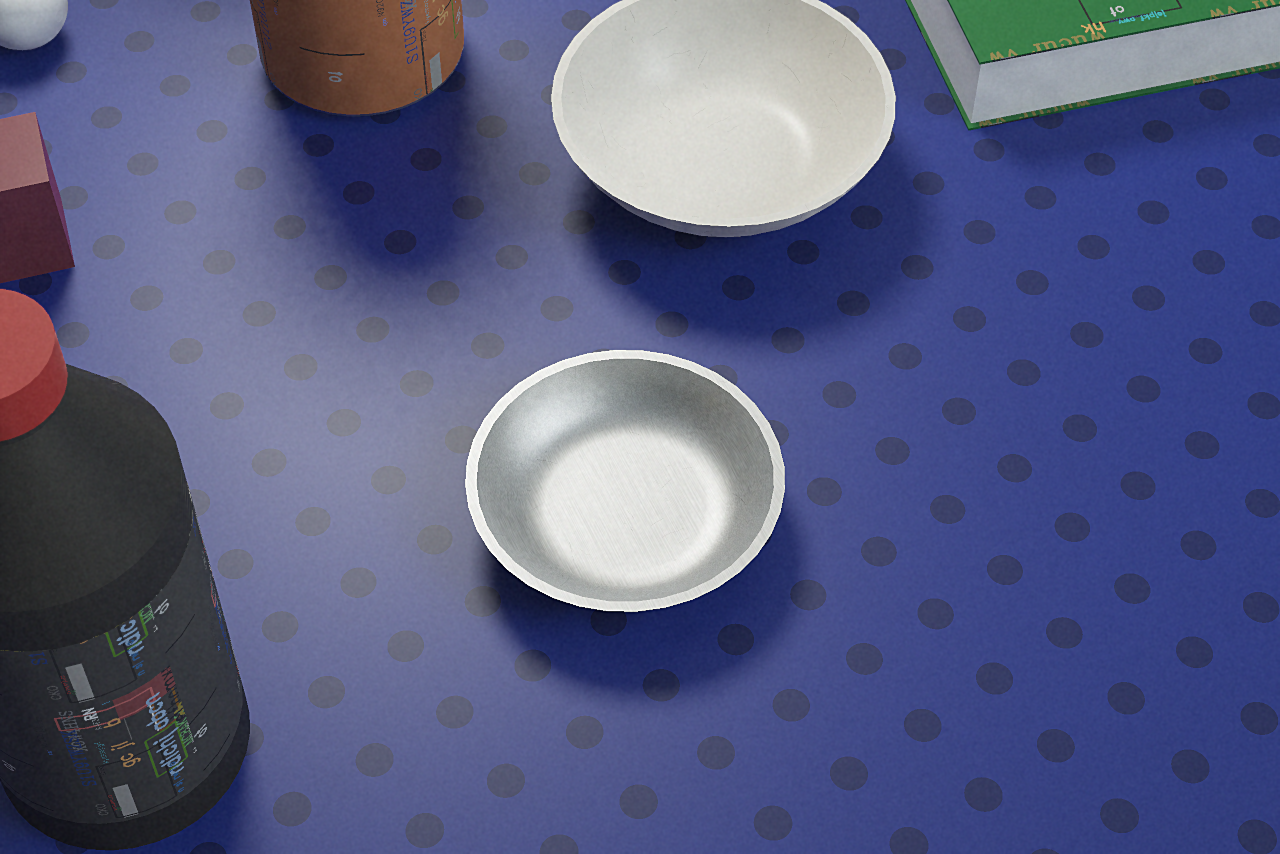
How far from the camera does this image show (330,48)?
0.699 m

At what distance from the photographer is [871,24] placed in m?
0.753

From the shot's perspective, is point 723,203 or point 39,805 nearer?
point 39,805

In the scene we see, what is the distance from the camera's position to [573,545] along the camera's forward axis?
2.057 feet

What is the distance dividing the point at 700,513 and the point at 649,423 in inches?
1.31

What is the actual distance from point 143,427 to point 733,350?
0.219 m

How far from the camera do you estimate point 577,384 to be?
64.9 centimetres

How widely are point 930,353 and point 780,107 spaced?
10.4cm

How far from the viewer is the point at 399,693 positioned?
1.982 feet

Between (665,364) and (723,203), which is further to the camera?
(723,203)

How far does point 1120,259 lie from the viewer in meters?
0.693

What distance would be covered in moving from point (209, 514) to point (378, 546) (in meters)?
0.049

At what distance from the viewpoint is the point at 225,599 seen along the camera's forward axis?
62.1cm

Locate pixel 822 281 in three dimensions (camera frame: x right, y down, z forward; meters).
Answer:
(0.055, -0.044, 0.688)

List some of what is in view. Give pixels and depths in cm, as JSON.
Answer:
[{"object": "bowl", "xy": [625, 480], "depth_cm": 64.0}]

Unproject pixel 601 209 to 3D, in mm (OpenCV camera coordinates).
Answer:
(-12, -67, 705)

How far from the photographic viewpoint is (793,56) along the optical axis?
2.374ft

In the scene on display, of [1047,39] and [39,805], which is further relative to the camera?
[1047,39]
